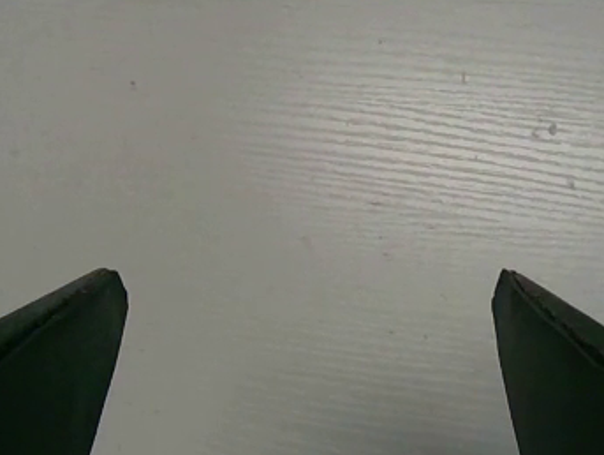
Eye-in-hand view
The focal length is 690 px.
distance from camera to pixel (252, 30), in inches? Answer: 12.0 inches.
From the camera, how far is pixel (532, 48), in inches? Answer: 10.4 inches.
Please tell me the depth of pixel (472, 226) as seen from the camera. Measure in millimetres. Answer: 267 millimetres.
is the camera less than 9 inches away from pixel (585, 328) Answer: Yes.
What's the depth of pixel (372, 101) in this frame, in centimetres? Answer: 28.4 centimetres.
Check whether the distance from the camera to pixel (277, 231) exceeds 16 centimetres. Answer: Yes.
